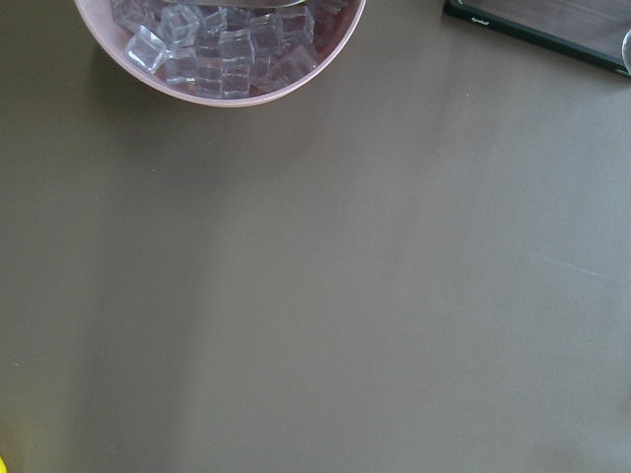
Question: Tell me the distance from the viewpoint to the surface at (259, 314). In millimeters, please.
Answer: roughly 403 millimeters

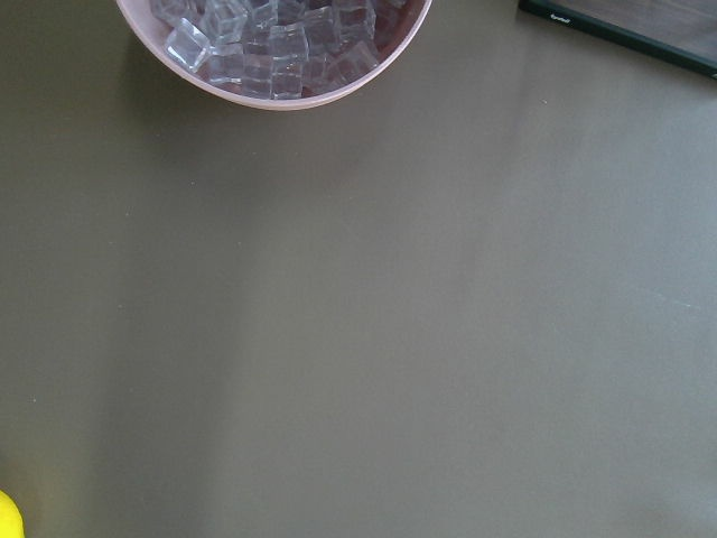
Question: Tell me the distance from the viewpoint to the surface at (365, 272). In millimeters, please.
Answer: roughly 408 millimeters

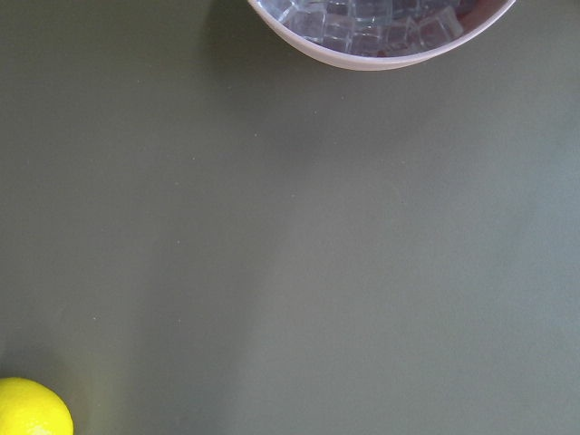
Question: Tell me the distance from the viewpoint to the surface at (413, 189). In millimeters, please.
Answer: roughly 339 millimeters

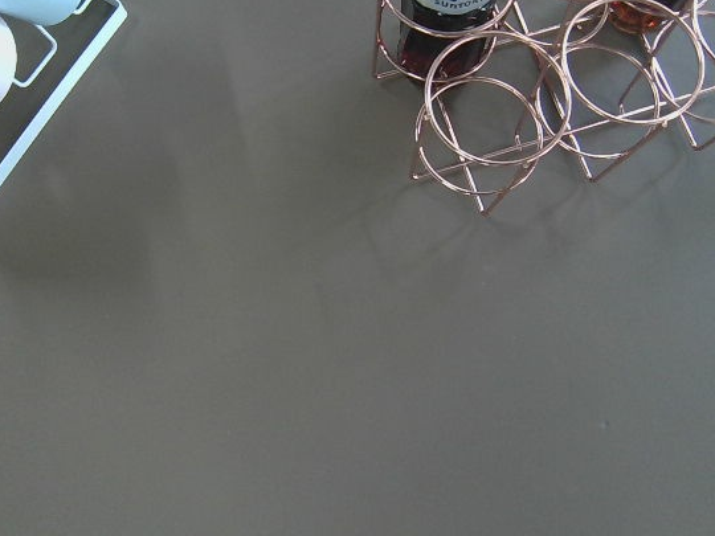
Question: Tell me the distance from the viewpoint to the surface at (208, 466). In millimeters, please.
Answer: roughly 434 millimeters

